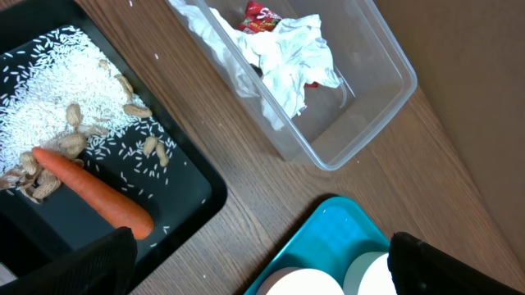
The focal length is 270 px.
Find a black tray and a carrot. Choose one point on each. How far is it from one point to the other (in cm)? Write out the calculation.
Black tray: pixel (61, 224), depth ≈ 26.8 cm
Carrot: pixel (119, 210), depth ≈ 26.4 cm
Offset across the image ≈ 6.4 cm
Depth offset = 26.8 - 26.4 = 0.4 cm
Straight-line distance = √(offset across the image² + depth offset²) = √(6.4² + 0.4²) = 6.4 cm
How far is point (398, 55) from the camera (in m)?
0.328
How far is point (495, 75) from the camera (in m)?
0.379
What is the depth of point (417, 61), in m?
0.462
